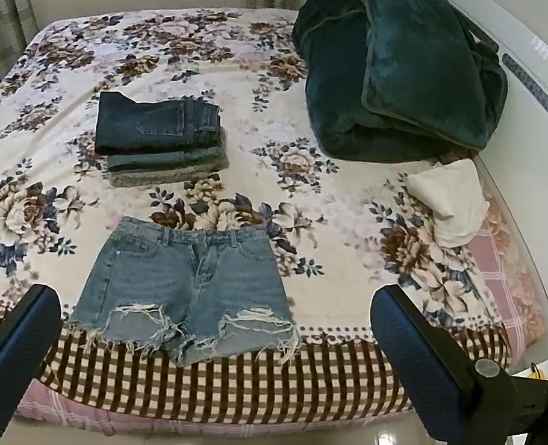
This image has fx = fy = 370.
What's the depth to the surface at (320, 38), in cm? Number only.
113.3
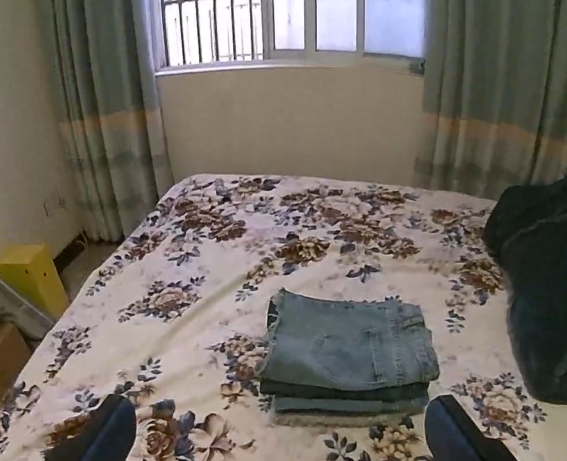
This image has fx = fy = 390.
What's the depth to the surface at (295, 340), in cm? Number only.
69.6
